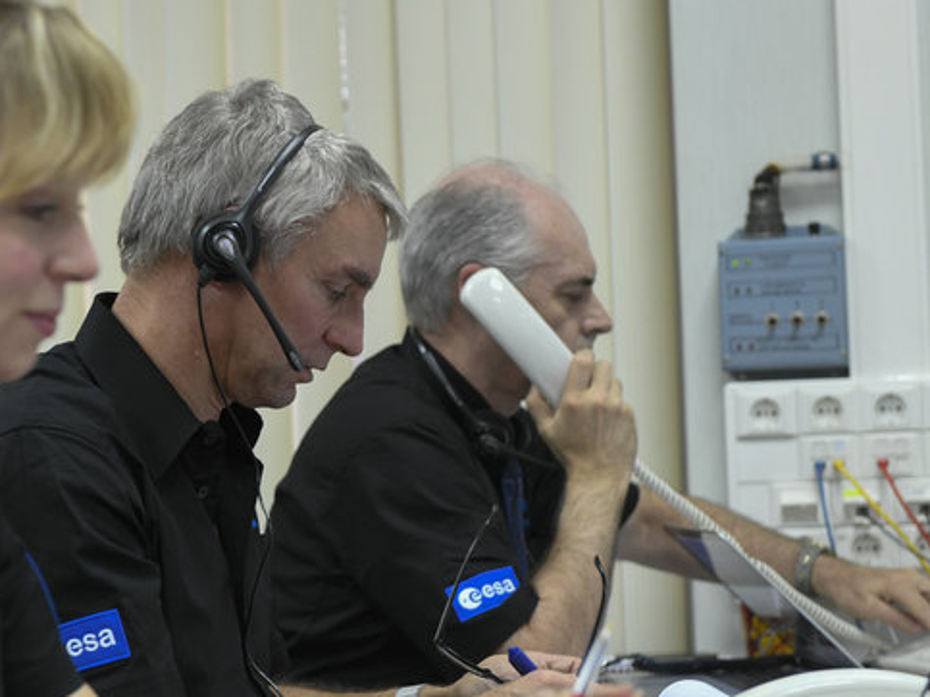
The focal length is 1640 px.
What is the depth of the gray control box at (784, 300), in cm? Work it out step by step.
Endpoints: (788, 227), (788, 377)
Physical size ≈ 24.7 cm
Size in pixels = 377 − 227 = 150 px
Distance from the camera = focal length × physical size ÷ size in pixels = 1640 × 24.7 ÷ 150 = 270.1 cm
